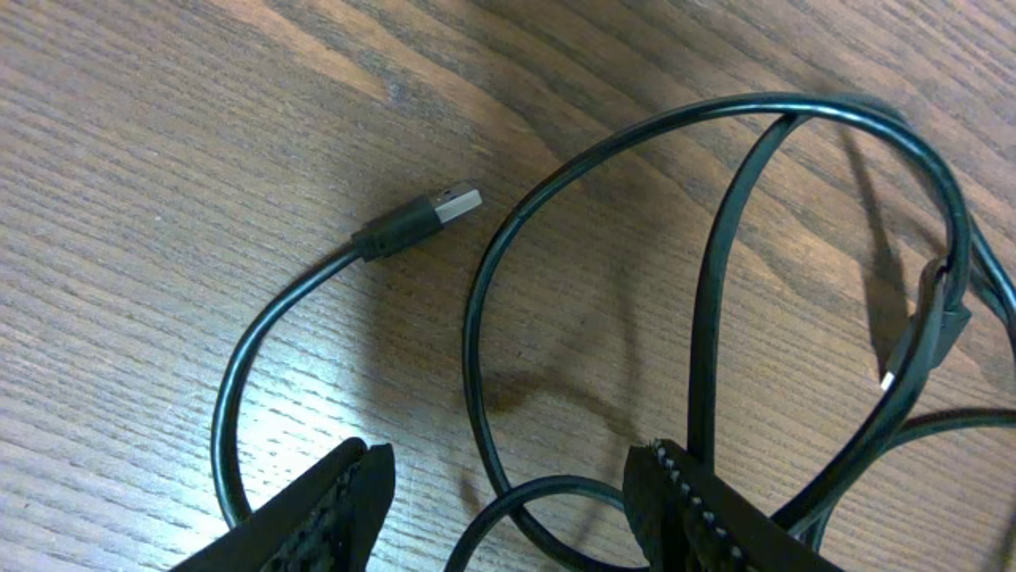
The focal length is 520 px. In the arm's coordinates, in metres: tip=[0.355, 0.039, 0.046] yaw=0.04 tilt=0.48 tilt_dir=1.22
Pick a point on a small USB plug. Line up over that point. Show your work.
Small USB plug: at (421, 216)
Where the gripper would land: (471, 400)
Error right in the image ~ -0.014 m
Error up in the image ~ 0.052 m
Image right, in the arm's axes = (cos(yaw), sin(yaw)) = (cos(0.04), sin(0.04)) = (0.999, 0.040)
Image up, in the arm's axes = (-sin(yaw), cos(yaw)) = (-0.040, 0.999)
Move = error right * image right + error up * image up = -0.014 * (0.999, 0.040) + 0.052 * (-0.040, 0.999) = (-0.016, 0.051) m
Goal = tip + move = (0.355, 0.039) + (-0.016, 0.051) = (0.339, 0.090) m
Length of the move = sqrt((-0.016)**2 + 0.051**2) = 0.053 m
Lined up before the move (within 0.02 m)? 0.053 >= 0.02, so no
